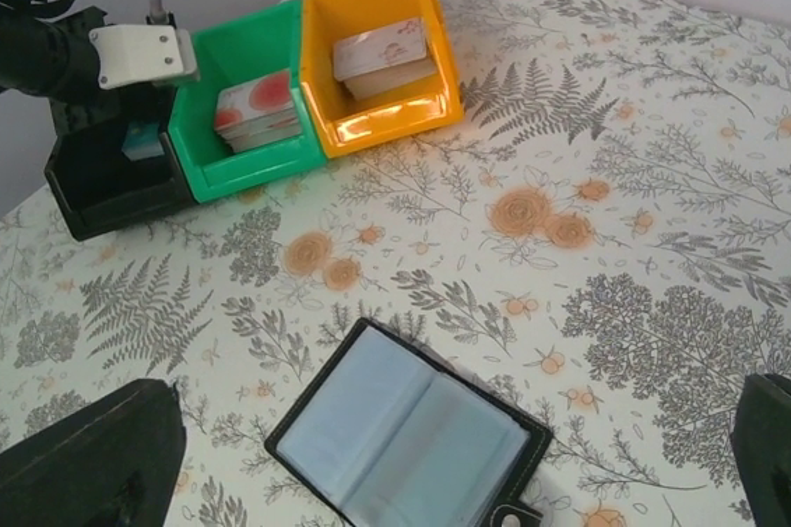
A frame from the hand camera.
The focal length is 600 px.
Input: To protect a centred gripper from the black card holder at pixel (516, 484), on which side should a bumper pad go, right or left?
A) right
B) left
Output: A) right
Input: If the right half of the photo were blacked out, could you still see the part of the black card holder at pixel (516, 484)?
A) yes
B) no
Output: B) no
